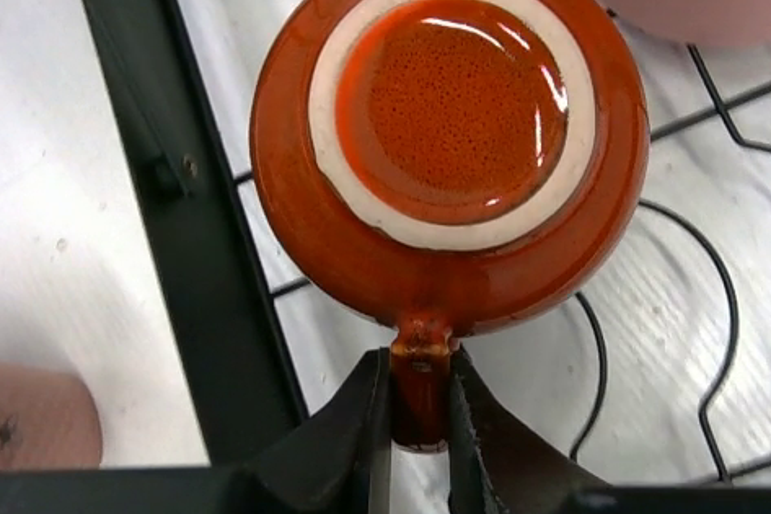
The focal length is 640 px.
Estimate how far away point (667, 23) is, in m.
0.15
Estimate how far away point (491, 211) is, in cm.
11.2
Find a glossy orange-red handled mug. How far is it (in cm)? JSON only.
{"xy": [452, 141], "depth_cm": 11.4}
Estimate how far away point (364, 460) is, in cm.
8.5
